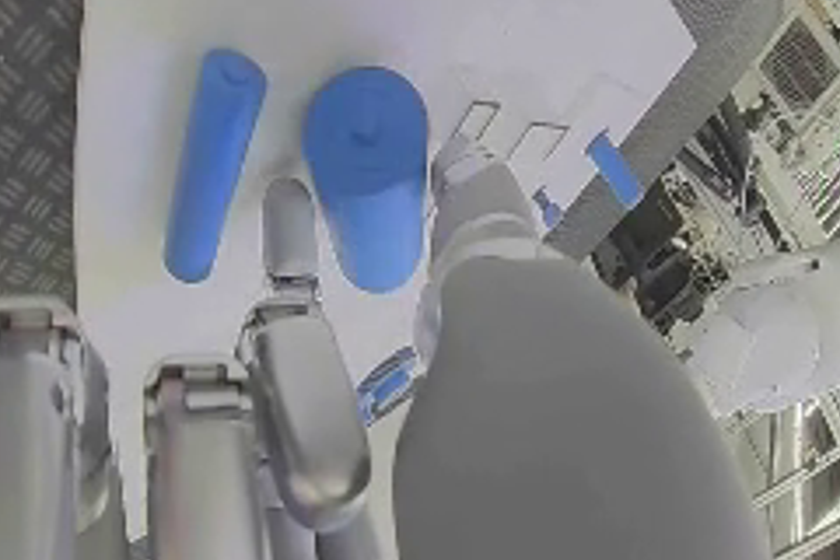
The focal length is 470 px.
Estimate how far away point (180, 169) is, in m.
0.096
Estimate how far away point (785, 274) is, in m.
0.345
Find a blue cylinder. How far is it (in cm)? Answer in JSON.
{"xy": [229, 96], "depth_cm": 8.6}
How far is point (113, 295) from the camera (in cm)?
12.5
